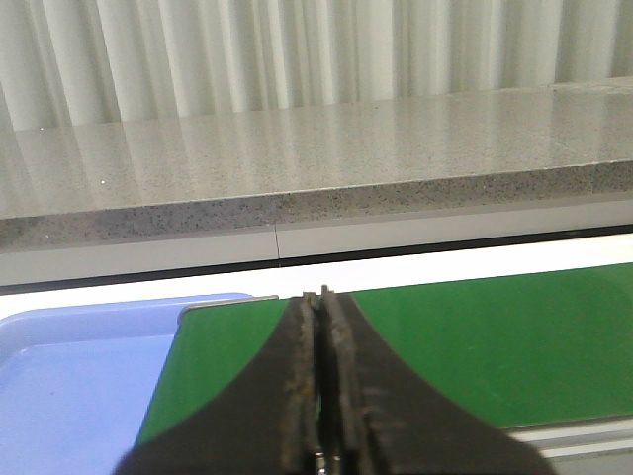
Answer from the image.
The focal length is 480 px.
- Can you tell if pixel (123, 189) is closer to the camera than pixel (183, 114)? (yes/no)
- yes
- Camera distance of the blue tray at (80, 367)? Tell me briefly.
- Approximately 427 millimeters.
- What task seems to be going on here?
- No clear task; nothing is being held
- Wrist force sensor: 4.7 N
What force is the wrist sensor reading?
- The wrist force sensor reads 4.7 N.
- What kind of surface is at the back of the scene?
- A speckled stone-like countertop
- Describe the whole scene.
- A dark, blurry gripper points forward over a flat green panel, with a light blue area to its left. Behind them is a white surface and a raised, speckled stone-like slab with a pale ribbed or curtain-like backdrop. No small loose objects can be seen.
